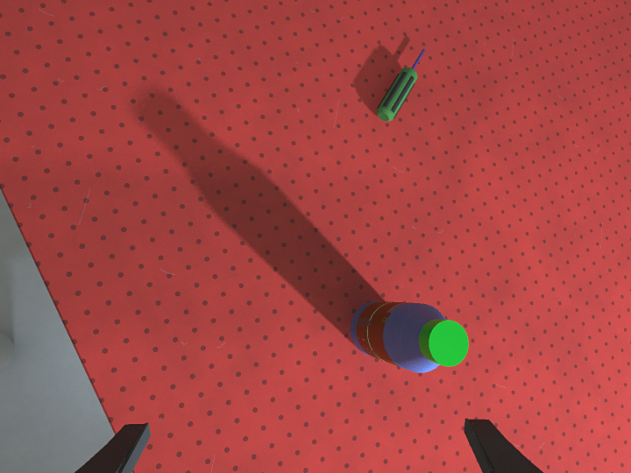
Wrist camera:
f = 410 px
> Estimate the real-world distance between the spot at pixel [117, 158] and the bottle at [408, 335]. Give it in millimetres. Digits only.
272
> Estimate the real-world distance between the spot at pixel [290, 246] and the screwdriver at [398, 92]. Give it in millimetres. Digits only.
185
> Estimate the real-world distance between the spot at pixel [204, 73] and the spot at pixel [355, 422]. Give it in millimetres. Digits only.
342
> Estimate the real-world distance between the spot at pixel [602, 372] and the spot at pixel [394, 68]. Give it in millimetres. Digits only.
397
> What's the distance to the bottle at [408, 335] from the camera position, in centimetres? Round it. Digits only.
29
